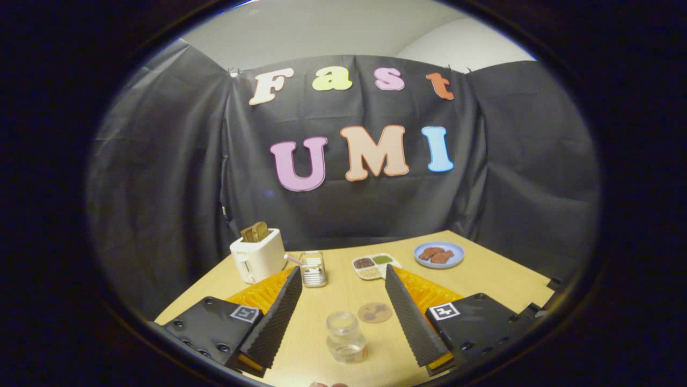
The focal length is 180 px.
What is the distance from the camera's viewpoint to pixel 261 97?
771 millimetres

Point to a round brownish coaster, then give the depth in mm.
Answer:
(374, 313), 340 mm

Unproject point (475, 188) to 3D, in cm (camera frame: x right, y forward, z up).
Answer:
(83.4, 92.8, 8.9)

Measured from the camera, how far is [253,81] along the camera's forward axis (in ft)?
2.421

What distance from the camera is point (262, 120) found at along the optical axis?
788 mm

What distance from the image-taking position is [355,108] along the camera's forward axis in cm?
81.7

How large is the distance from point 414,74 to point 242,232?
4.623 ft

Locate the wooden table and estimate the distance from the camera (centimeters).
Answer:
(483, 279), 38.2 centimeters

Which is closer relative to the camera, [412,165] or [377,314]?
[377,314]

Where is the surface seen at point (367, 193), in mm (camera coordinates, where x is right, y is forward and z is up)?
(95, 860, 37)

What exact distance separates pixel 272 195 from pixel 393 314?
783 millimetres

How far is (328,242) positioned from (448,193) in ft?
2.412

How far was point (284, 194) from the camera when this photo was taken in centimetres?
83.7

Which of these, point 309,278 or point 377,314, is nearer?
point 377,314

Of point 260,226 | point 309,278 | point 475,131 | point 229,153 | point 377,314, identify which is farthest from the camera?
point 475,131

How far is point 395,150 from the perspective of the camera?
2.791ft

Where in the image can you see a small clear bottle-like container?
[313,269]

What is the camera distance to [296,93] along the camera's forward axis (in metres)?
0.791

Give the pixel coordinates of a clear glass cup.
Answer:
[346, 336]

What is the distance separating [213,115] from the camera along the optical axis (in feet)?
2.179

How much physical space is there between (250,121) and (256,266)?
33.40 inches

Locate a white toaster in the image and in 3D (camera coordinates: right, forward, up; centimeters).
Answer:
(257, 256), at (-26.1, 44.0, -18.5)
